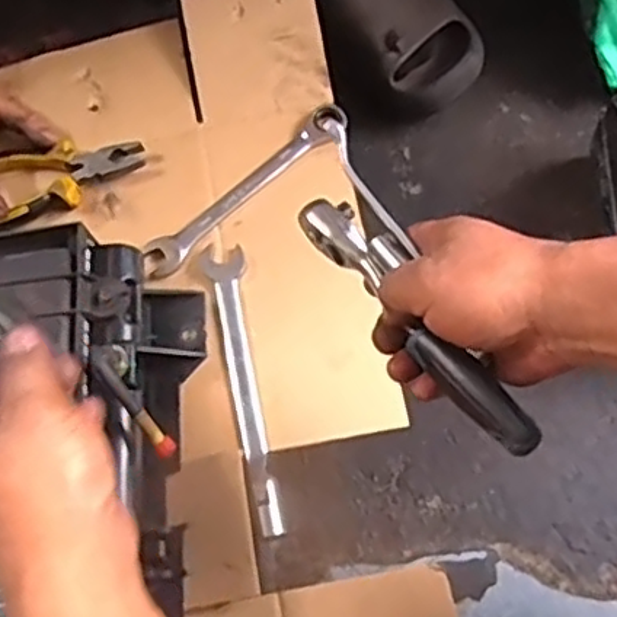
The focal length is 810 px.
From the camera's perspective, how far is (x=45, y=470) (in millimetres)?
333

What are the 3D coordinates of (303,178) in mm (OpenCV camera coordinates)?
(-4, -109, 690)

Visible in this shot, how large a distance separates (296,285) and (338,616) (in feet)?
0.841

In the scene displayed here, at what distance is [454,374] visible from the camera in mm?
431

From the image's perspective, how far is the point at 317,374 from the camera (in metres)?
0.641

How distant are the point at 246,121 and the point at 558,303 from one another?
1.380ft

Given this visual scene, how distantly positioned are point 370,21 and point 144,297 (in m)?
0.353

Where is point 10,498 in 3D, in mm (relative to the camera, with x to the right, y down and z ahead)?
(-122, 78, 328)

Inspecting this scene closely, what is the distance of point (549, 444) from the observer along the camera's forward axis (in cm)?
67.9

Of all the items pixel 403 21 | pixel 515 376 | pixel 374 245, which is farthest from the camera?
pixel 403 21

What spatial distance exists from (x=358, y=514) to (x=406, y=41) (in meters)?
0.439

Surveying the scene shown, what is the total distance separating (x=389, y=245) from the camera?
0.467 m

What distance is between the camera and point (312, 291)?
661 mm

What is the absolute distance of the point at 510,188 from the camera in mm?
769

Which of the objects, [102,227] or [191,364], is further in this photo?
[102,227]

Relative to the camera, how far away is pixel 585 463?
66.9 centimetres

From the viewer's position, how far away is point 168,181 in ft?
2.342

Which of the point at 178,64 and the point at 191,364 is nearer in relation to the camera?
the point at 191,364

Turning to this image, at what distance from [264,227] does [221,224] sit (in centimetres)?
3.9

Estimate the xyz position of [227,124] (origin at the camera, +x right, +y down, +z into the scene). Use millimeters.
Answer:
(-72, -163, 727)

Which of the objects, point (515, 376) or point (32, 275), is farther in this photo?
point (32, 275)

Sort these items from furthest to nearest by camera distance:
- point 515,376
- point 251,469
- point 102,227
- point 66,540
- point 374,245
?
point 102,227, point 251,469, point 374,245, point 515,376, point 66,540

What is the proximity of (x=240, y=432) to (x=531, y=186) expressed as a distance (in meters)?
0.367
